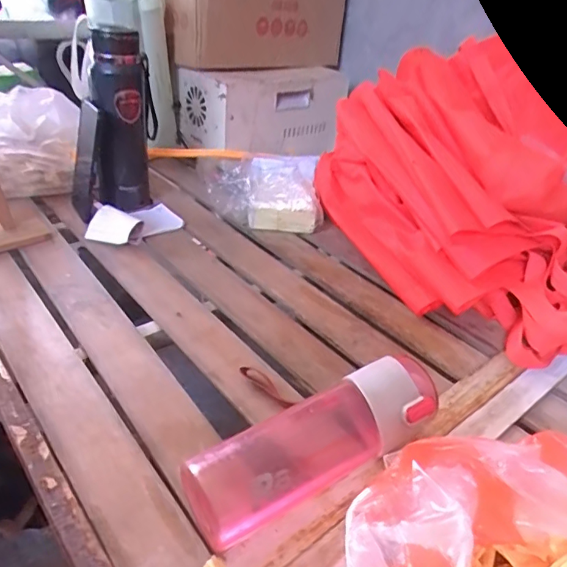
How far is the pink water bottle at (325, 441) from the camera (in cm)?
40.2
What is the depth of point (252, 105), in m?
0.946
